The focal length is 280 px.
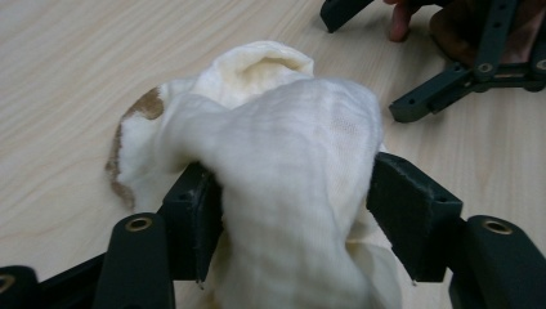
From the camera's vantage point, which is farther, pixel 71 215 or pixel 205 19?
pixel 205 19

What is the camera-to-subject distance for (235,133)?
0.075m

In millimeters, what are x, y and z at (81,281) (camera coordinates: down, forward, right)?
(28, 61, -42)

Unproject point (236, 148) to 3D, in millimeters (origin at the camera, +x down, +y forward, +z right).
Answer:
(-2, 71, -9)

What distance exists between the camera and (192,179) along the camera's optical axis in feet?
0.246

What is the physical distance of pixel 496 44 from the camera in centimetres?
14.0

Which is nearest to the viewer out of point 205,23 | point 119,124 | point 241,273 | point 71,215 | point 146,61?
point 241,273

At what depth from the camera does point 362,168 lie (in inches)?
2.71

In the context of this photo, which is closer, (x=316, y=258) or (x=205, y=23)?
(x=316, y=258)

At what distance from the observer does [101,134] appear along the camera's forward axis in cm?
13.7

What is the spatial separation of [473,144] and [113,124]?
212 millimetres

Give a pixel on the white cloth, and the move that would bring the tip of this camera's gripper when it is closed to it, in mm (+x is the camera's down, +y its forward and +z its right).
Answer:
[283,148], offset (-9, -47, -7)

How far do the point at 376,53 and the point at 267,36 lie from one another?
8.4 cm

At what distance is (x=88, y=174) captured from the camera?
12.5 cm

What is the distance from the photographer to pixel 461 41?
21.2 cm

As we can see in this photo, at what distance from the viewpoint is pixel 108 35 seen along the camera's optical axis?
0.175 meters

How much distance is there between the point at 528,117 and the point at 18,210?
306 mm

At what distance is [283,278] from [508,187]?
0.549 ft
